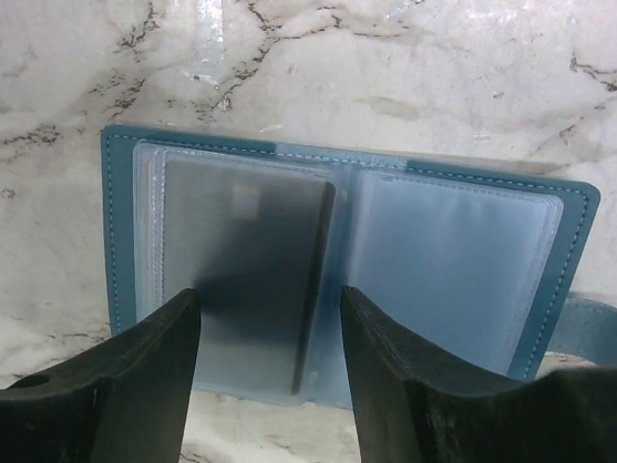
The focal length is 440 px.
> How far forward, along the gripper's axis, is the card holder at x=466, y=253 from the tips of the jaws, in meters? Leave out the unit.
0.009
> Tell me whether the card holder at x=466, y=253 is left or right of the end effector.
right
